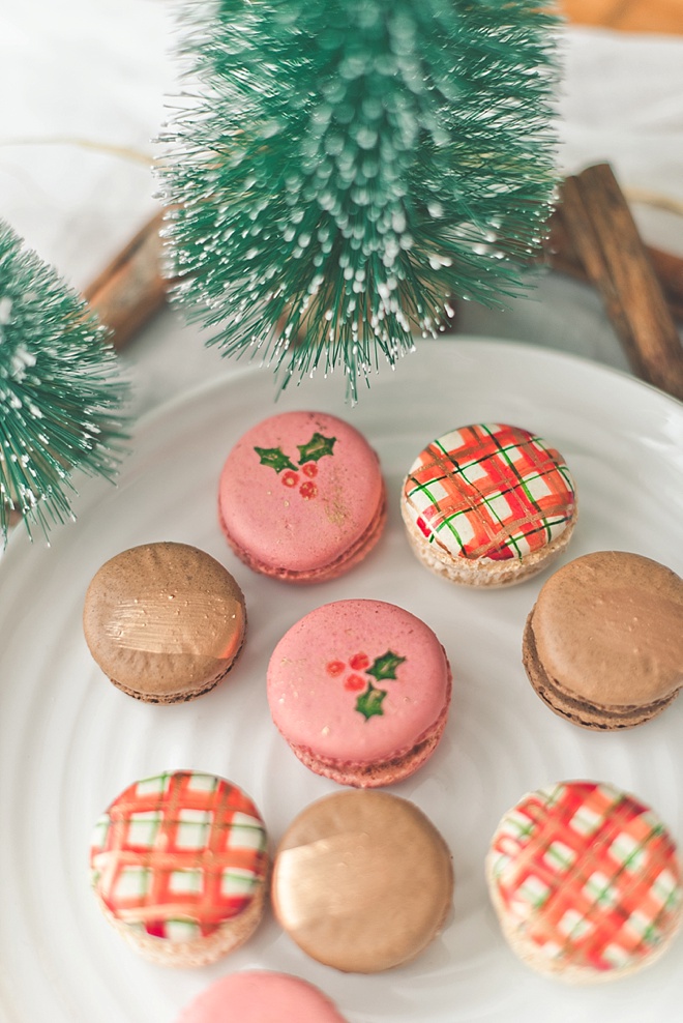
- the point at [682, 30] vs the pink macaron near [359, 691] nearer: the pink macaron near [359, 691]
- the plaid patterned macaron near [181, 867] observed depth: 35.4 centimetres
- camera-to-brown macaron near [361, 881] distance: 34.7 centimetres
- camera range to the point at [316, 778]: 38.5 centimetres
